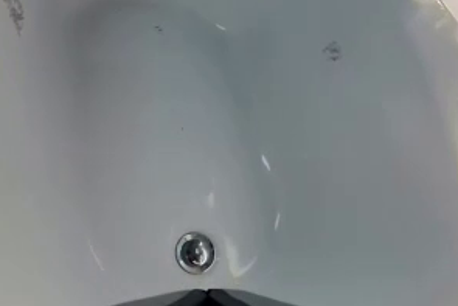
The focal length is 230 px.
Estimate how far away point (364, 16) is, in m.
0.33
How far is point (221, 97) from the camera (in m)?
0.51
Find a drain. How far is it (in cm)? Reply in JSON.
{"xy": [196, 250], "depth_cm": 37.6}
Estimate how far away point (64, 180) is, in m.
0.34
